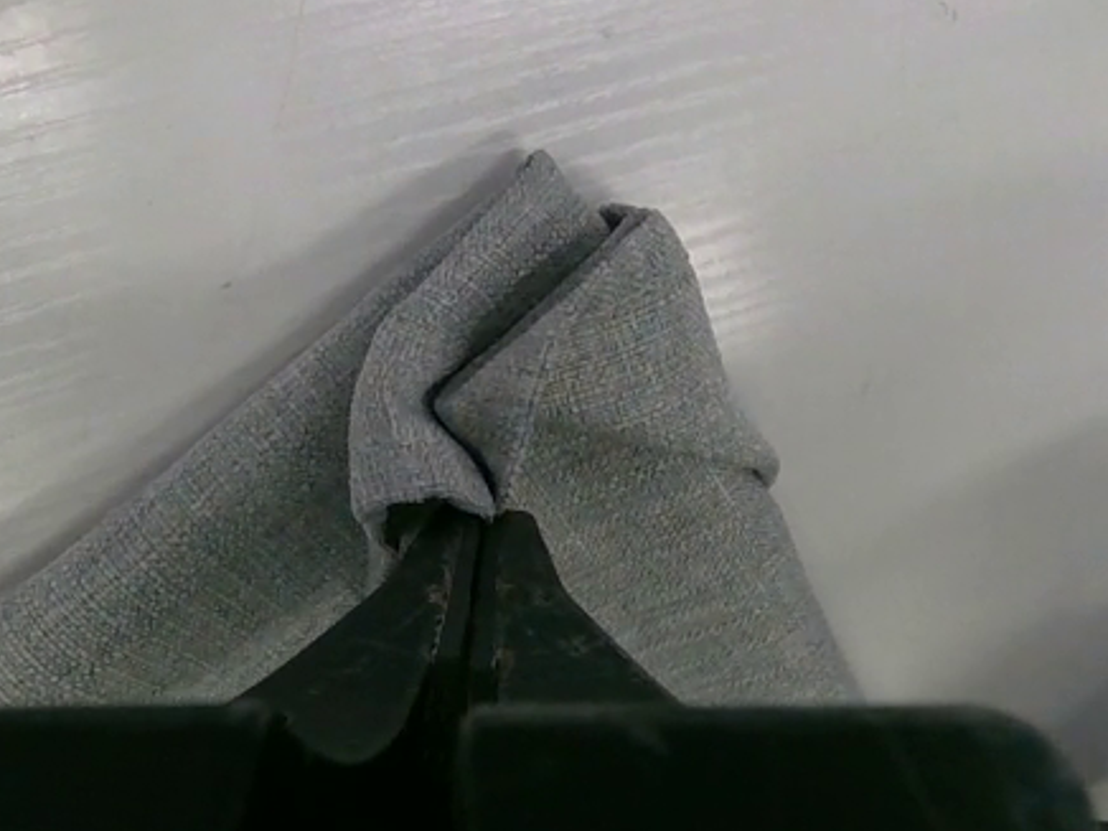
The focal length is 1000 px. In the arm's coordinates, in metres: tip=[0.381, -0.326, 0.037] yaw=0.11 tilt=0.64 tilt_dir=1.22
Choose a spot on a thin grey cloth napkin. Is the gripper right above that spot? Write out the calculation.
Thin grey cloth napkin: at (532, 369)
Going straight down, the gripper lands at: (451, 473)
Offset right in the picture: about 0.009 m
Offset up in the picture: about 0.021 m
Picture right, in the arm's axes = (cos(yaw), sin(yaw)) = (cos(0.11), sin(0.11)) = (0.994, 0.110)
Picture up, in the arm's axes = (-sin(yaw), cos(yaw)) = (-0.110, 0.994)
Move = offset right * picture right + offset up * picture up = 0.009 * (0.994, 0.110) + 0.021 * (-0.110, 0.994) = (0.007, 0.022) m
New position = tip + move = (0.381, -0.326) + (0.007, 0.022) = (0.388, -0.304) m
Distance to move = sqrt(0.007^2 + 0.022^2) = 0.023 m
Lined up (within 0.02 m)? 0.023 >= 0.02, so no
